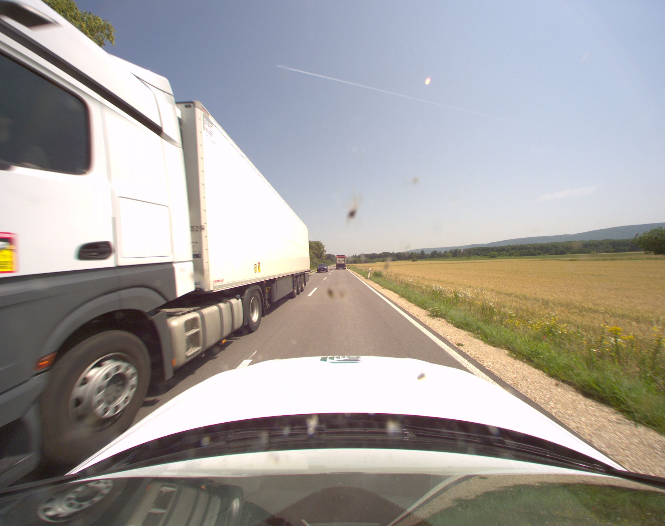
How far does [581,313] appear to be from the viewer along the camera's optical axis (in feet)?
23.1

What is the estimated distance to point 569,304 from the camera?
8295mm

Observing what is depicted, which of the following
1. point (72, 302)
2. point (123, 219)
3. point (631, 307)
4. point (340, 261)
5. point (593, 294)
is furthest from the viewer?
point (340, 261)

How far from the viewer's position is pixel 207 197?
4015mm

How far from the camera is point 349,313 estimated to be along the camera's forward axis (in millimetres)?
7649

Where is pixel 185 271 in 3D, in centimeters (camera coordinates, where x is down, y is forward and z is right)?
(13, 324, -198)

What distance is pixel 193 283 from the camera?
3500mm

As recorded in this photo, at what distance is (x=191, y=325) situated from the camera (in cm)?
349

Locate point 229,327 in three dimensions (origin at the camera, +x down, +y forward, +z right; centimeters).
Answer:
(119, 453, -196)

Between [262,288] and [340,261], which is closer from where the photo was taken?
[262,288]

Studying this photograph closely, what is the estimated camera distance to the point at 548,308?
291 inches

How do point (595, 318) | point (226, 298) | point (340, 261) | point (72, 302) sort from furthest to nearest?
point (340, 261) → point (595, 318) → point (226, 298) → point (72, 302)

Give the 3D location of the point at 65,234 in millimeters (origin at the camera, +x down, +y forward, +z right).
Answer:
(-212, 2013, -2197)

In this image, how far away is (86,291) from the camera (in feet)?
6.86

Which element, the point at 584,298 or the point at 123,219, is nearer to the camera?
the point at 123,219

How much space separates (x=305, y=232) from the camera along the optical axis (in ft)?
52.0

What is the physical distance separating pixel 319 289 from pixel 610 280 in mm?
17377

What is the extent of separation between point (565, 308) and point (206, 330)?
9.81 meters

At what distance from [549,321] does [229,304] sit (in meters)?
7.30

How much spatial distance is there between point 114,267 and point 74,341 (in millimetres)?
671

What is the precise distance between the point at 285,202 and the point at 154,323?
796 centimetres

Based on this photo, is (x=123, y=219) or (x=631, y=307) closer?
(x=123, y=219)

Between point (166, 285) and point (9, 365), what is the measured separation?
1.23 metres
